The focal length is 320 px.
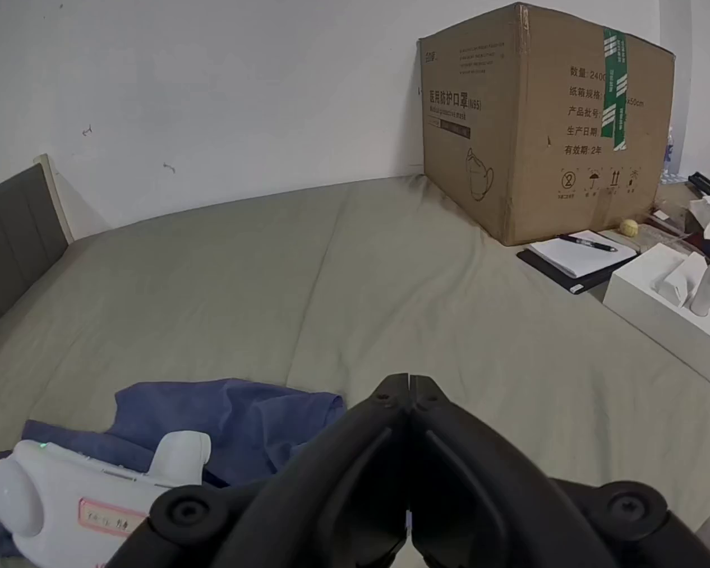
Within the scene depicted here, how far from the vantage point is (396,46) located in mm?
862

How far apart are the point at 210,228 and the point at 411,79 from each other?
32.22 inches

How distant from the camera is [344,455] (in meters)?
0.07

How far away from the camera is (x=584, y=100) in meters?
0.45

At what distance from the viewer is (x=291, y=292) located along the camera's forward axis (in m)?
0.57

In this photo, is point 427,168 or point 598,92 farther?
point 427,168

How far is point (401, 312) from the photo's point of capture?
487 mm

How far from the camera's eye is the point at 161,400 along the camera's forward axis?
14.62 inches

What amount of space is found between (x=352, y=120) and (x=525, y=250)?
0.73 meters

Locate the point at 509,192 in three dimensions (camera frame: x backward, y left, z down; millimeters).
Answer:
(-567, -307, -181)

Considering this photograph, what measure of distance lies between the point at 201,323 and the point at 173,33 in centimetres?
96.5

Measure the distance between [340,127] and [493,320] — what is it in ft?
2.81

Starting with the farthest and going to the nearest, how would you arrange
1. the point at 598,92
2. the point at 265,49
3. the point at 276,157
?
the point at 276,157 → the point at 265,49 → the point at 598,92

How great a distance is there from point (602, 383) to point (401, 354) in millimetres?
269

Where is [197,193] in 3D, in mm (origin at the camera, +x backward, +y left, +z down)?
(-1061, 586, -312)

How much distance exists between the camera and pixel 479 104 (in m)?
0.59

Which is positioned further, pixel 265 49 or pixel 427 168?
pixel 427 168

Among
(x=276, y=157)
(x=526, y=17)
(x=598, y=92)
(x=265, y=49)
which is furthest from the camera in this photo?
(x=276, y=157)

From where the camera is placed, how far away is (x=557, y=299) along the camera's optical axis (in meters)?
0.45

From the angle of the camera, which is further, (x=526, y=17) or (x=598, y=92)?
(x=598, y=92)

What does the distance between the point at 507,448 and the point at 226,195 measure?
1188 millimetres

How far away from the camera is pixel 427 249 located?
0.64 metres

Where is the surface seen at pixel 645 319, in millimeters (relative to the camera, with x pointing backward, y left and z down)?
(-345, -431, 70)
